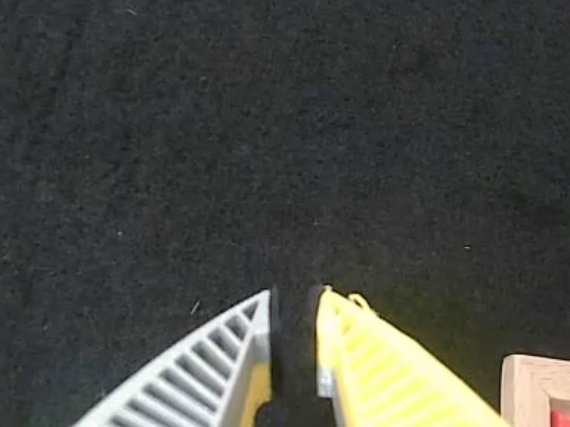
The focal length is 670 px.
what is distance of pixel [177, 92] to the camera
Give it in centimetres. Answer in JSON. Answer: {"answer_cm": 20.3}
Looking at this photo, what's the depth of pixel [42, 426], in centimetres? Answer in JSON. Answer: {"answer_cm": 16.5}
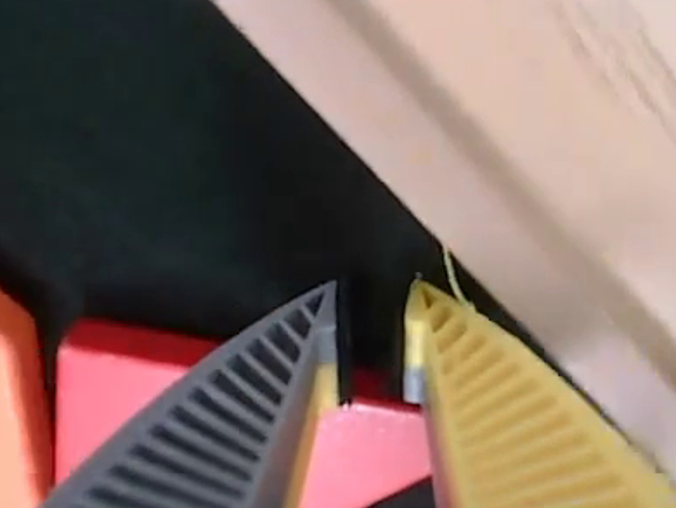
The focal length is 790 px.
what is distance of pixel [234, 30] to the camera
Give it in centimetres. Answer in JSON. Answer: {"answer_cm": 10.4}
Looking at this photo, what's the depth of pixel [54, 84], in centimetres? Answer in JSON. Answer: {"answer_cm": 11.0}
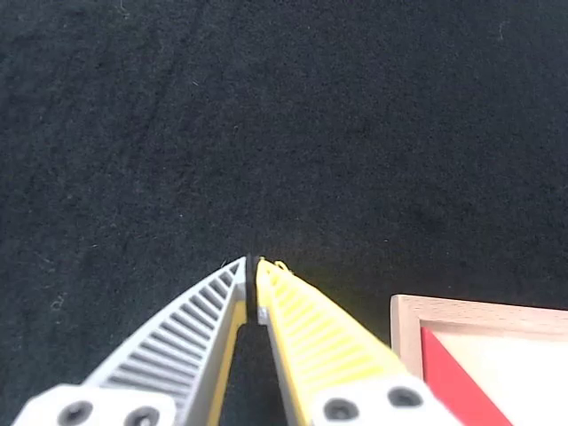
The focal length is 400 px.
what is distance of pixel [554, 35] to the camera
Give it in centimetres. Answer in JSON. Answer: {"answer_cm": 27.2}
Looking at this photo, what's the depth of pixel [145, 221], in centimetres? Answer in JSON. Answer: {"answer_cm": 17.9}
